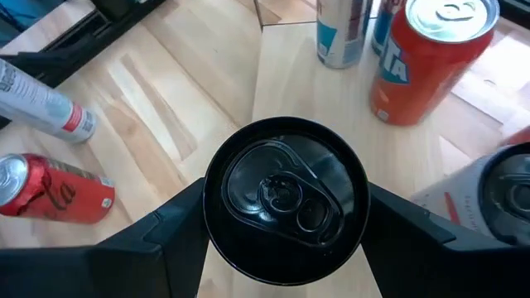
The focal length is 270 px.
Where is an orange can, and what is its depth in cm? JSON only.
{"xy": [440, 36], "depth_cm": 17.2}
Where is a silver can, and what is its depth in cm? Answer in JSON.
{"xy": [34, 104], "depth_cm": 32.6}
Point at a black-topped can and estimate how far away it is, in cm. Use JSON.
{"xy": [286, 194], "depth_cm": 8.9}
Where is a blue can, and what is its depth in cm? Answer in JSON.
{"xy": [383, 20], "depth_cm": 27.0}
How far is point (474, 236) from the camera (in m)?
0.06
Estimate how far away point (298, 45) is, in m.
0.34
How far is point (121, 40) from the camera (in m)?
0.48
